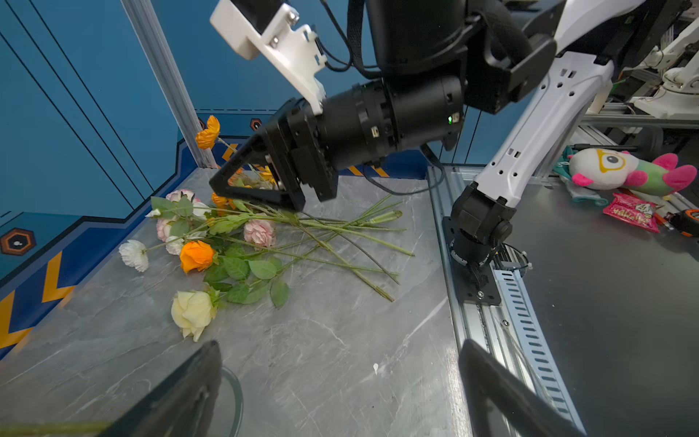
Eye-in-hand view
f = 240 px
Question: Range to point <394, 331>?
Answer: 397 mm

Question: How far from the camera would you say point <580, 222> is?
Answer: 548 mm

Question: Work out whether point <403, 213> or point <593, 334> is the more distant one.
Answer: Point <403, 213>

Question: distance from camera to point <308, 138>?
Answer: 166 mm

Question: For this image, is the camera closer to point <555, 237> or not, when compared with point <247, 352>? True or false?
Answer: False

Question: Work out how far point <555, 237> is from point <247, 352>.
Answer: 637 mm

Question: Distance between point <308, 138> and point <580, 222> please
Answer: 681 mm

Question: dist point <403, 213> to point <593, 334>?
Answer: 368 mm

